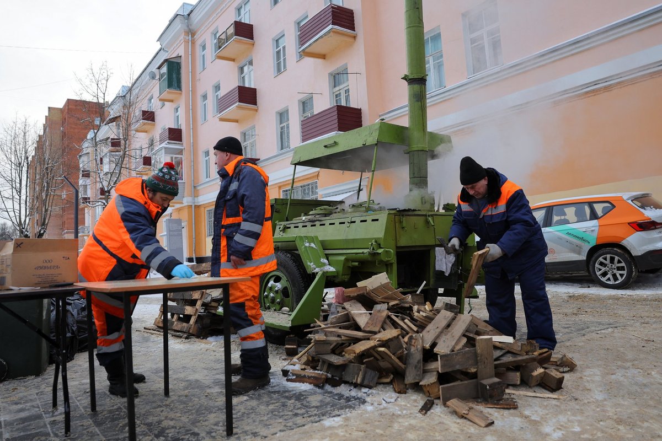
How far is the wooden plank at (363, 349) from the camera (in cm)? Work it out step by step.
Opposite edges: (344, 356), (377, 340)
Physical span ≈ 25.8 cm
Span in pixels = sqrt((377 - 344)^2 + (356 - 340)^2) = 37 px
Focal length ≈ 450 px
Depth = focal length * physical span / span in pixels = 450 * 25.8 / 37 = 313.8 cm
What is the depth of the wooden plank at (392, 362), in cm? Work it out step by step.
Opposite edges: (378, 347), (404, 373)
Physical span ≈ 26.4 cm
Span in pixels = sqrt((404 - 378)^2 + (373 - 347)^2) = 37 px
Depth = focal length * physical span / span in pixels = 450 * 26.4 / 37 = 321.1 cm
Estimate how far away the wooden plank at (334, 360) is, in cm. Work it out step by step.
Opposite edges: (316, 355), (348, 362)
Physical span ≈ 24.8 cm
Span in pixels = sqrt((348 - 316)^2 + (362 - 355)^2) = 33 px
Depth = focal length * physical span / span in pixels = 450 * 24.8 / 33 = 338.2 cm
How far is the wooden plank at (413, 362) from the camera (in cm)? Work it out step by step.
Opposite edges: (415, 334), (413, 383)
Physical span ≈ 34.9 cm
Span in pixels = sqrt((415 - 413)^2 + (383 - 334)^2) = 49 px
Depth = focal length * physical span / span in pixels = 450 * 34.9 / 49 = 320.5 cm
